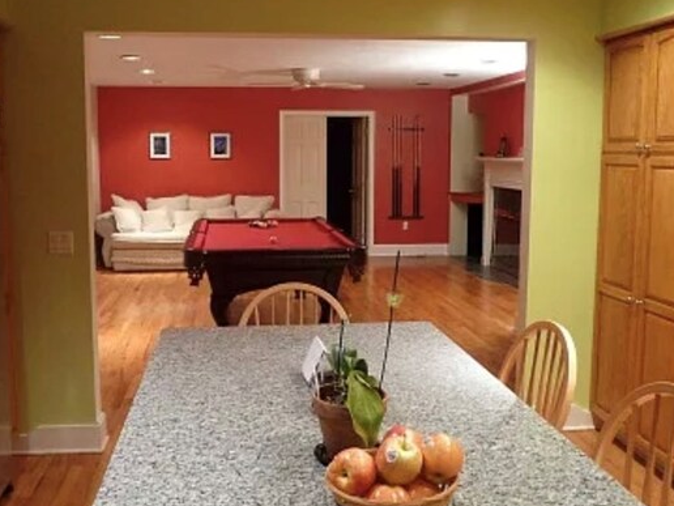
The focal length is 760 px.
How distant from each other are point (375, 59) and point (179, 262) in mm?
3845

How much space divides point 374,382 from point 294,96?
936 cm

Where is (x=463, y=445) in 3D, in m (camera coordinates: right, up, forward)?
(0.27, -0.41, 1.64)

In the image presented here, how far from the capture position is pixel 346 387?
5.03 feet

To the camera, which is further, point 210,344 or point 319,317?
point 319,317

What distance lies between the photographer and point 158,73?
8692 mm

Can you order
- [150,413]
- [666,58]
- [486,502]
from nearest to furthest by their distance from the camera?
[486,502]
[150,413]
[666,58]

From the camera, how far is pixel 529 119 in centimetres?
397

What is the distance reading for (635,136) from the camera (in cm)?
369

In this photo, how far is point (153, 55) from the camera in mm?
6948

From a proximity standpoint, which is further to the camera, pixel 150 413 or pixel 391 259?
pixel 391 259

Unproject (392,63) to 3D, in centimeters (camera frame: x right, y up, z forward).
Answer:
(56, 191, 767)

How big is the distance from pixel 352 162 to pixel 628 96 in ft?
27.2

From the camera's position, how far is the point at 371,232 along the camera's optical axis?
11016mm

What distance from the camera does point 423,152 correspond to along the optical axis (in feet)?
36.1

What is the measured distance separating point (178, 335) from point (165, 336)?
44 millimetres

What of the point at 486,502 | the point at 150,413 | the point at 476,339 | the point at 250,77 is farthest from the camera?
the point at 250,77

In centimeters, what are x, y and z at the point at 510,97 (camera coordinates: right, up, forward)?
(227, 204, 999)

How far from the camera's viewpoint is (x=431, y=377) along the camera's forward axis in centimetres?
213

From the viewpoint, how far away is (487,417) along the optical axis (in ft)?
5.96

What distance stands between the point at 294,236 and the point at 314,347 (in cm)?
456

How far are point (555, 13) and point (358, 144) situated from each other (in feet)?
24.5

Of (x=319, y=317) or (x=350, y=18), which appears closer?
(x=350, y=18)
